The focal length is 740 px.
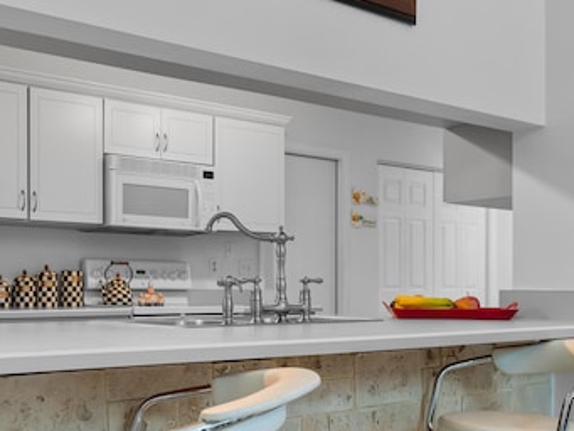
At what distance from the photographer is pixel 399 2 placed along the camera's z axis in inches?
94.1

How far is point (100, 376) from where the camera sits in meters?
1.65

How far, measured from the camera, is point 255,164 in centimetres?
496

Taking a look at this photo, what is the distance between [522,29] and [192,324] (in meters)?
1.63

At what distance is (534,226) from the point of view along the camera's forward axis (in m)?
2.96

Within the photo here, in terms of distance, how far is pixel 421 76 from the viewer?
8.06 ft

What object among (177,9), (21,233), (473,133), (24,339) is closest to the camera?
(24,339)

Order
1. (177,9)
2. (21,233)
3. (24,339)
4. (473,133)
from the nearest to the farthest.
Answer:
(24,339) < (177,9) < (473,133) < (21,233)

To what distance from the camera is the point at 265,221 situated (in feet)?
16.3

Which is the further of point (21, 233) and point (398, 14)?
point (21, 233)

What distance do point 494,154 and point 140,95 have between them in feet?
7.33

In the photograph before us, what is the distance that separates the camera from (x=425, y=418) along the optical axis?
2361mm

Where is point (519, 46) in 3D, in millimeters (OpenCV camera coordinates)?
(843, -614, 2859)

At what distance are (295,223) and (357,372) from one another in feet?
10.8

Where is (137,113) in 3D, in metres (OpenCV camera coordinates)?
(-0.91, -0.62, 4.49)

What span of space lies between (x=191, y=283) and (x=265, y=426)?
374cm

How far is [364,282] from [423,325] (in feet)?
11.6

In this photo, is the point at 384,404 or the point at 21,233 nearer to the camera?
the point at 384,404

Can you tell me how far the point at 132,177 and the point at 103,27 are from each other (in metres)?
2.65

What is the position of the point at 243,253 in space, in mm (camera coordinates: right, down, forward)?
(-312, 269, 5238)

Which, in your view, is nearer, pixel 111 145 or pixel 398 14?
pixel 398 14

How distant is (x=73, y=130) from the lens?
4.19 metres

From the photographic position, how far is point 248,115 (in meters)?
4.97
